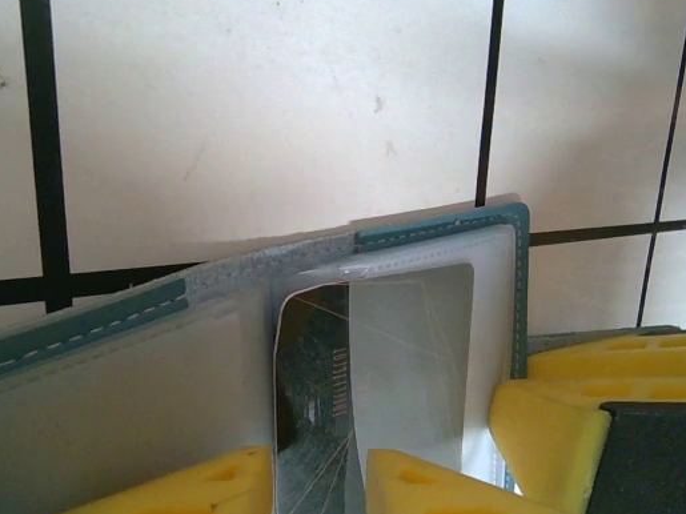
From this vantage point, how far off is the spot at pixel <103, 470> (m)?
It's roughly 0.083 m from the lens.

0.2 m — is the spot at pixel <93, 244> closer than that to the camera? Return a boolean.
true

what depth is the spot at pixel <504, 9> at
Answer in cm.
Roughly 13.1 cm from the viewpoint.

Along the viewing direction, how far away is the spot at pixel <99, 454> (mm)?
I'd say 82 mm.

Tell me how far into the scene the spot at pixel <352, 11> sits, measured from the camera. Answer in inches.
Roughly 4.2 in.

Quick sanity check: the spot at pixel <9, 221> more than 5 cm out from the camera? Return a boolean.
true

